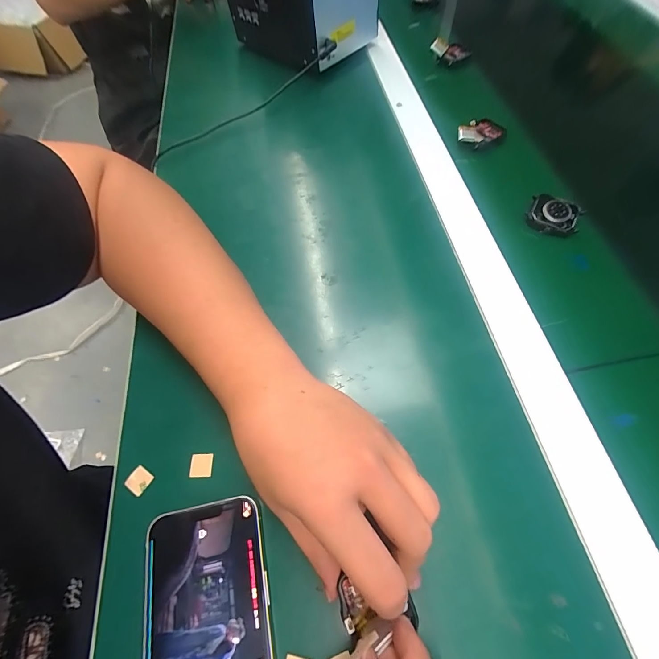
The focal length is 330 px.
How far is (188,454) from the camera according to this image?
24.2cm

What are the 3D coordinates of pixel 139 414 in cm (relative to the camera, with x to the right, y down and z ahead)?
(-14.5, 6.5, 25.5)

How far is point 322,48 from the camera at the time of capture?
0.420 metres

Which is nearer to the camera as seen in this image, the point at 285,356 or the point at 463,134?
the point at 285,356

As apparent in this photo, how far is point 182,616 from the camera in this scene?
7.57 inches

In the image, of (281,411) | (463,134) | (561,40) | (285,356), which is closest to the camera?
(281,411)

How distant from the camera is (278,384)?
205mm

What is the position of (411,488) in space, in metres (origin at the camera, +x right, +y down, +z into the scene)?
(0.043, 0.083, 0.175)

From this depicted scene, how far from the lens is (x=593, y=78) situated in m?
0.989

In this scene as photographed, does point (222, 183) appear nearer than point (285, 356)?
No

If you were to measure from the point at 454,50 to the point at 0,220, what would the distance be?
55.3 cm

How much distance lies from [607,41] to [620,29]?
34 mm

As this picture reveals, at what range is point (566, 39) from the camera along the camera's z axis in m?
0.988

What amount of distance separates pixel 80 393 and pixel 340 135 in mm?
1130

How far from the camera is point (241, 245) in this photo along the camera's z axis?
33.6 centimetres

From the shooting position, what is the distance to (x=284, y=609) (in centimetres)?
19.7

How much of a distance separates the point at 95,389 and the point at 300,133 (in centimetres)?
107.9

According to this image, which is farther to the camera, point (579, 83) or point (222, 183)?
point (579, 83)

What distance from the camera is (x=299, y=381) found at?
20.9cm

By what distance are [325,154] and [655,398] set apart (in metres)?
1.083

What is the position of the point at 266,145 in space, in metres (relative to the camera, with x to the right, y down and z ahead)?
(-0.078, -0.226, 0.411)

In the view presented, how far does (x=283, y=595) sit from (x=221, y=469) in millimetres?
85

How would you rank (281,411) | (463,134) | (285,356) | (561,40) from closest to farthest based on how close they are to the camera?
(281,411), (285,356), (463,134), (561,40)
